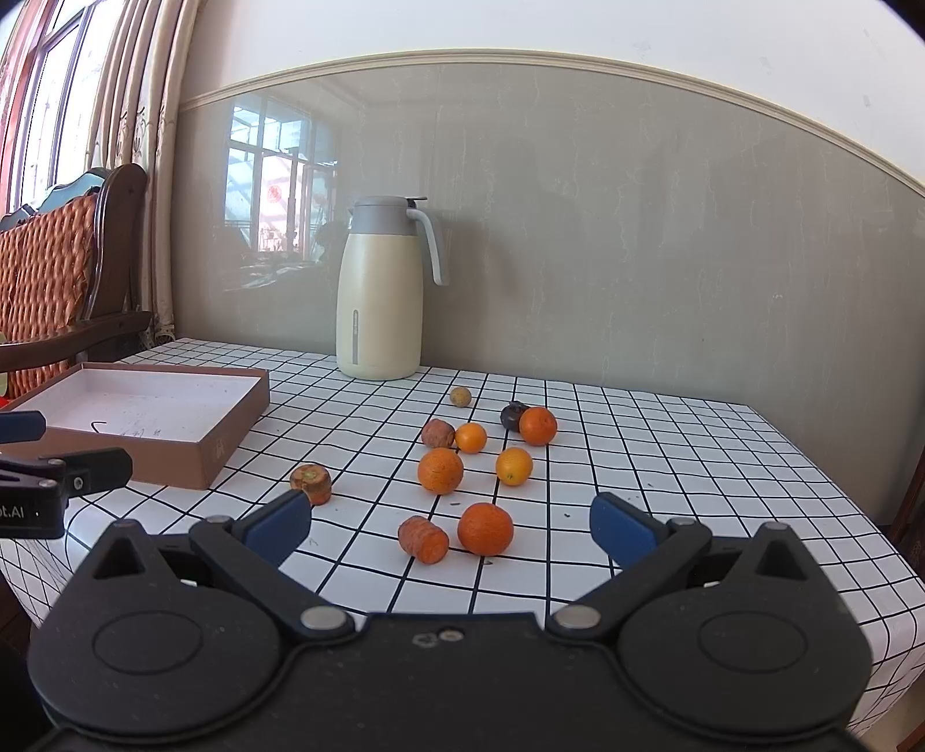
Question: Is the small orange at column 512, row 465 narrow enough for a parallel gripper with a 2 centimetres stroke? Return JSON.
Answer: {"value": false}

Question: Which 3D move takes the small brown fruit at column 438, row 432 to the dark fruit at column 512, row 413, stated as camera left/right, up/down and forward/back distances? I need it in cm. Positive means right and down and forward. Return JSON.
Answer: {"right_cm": 8.5, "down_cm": -1.6, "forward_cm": 6.1}

